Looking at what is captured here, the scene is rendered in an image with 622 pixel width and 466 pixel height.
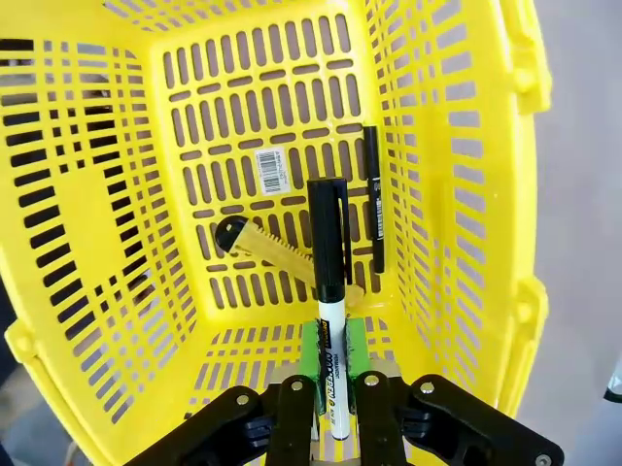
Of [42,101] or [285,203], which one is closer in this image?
[42,101]

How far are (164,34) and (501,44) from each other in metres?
0.274

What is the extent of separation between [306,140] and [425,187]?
4.70 inches

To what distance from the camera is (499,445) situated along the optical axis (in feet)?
0.249

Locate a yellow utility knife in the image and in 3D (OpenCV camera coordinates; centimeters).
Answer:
(276, 252), at (-3.4, 0.4, 30.4)

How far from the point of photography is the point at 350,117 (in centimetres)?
27.5

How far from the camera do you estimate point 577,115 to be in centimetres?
26.5

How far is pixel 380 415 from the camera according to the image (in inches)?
3.67

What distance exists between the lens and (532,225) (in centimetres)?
11.8

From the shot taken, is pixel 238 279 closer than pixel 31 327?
No

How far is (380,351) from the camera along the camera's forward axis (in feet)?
0.913

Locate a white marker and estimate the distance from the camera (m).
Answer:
(330,330), 0.141 m

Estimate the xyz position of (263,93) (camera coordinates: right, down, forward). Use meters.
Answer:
(-0.043, -0.130, 0.273)

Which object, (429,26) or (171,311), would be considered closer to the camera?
(429,26)

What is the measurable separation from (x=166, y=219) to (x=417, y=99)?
0.227 metres

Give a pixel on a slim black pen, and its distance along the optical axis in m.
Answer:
(372, 198), 0.292 m

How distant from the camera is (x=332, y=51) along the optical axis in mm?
259

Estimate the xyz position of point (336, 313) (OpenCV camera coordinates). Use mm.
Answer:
(9, 26, 138)

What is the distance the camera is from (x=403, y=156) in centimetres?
23.6

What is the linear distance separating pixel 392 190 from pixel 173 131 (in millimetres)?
198
